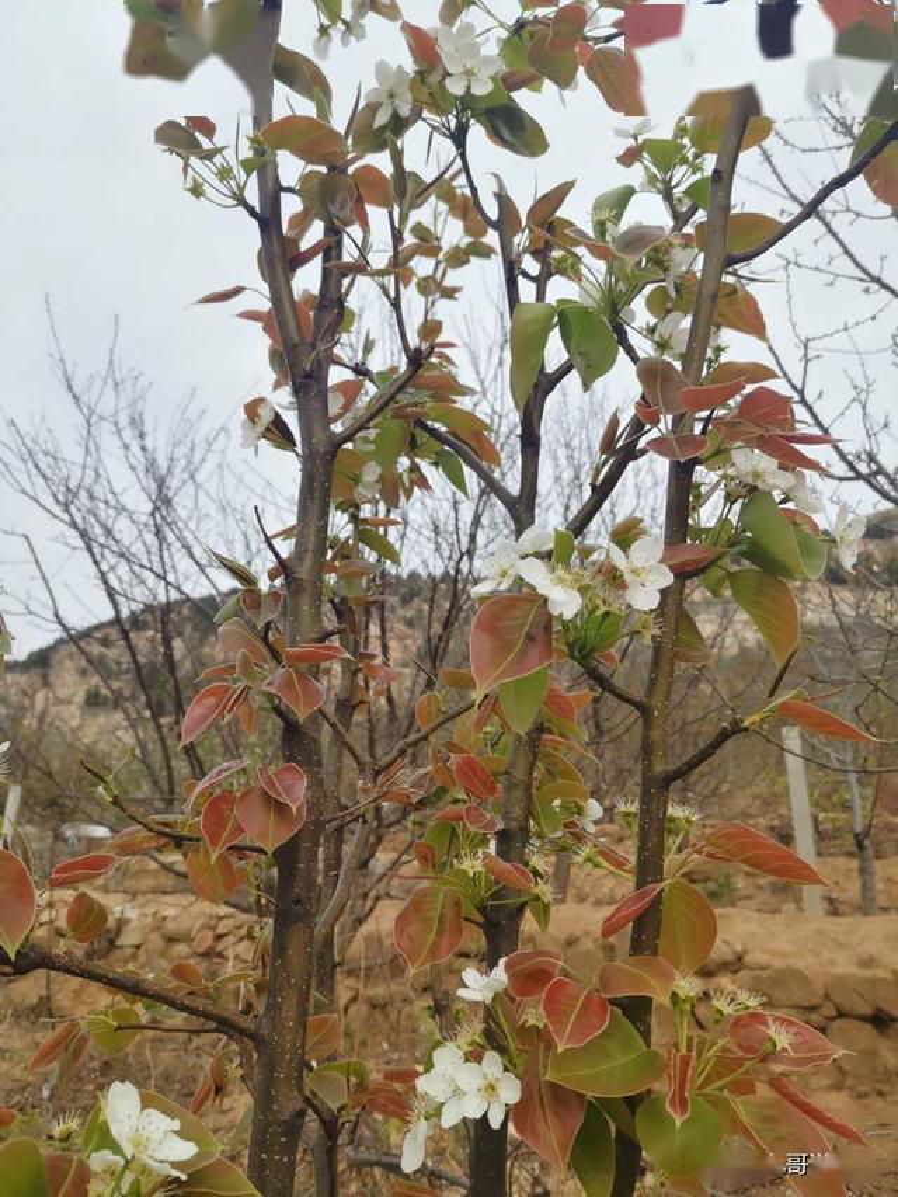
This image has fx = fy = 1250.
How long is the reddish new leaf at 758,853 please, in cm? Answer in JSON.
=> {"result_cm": 7.4}
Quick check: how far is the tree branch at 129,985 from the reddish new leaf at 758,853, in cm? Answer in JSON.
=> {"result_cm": 36.0}
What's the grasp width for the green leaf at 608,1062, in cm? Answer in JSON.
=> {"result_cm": 4.6}
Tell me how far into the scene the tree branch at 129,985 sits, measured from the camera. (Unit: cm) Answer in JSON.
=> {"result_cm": 68.3}
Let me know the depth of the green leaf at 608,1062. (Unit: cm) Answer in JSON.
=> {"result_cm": 66.4}
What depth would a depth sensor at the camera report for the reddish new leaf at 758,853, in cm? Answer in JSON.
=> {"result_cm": 71.4}
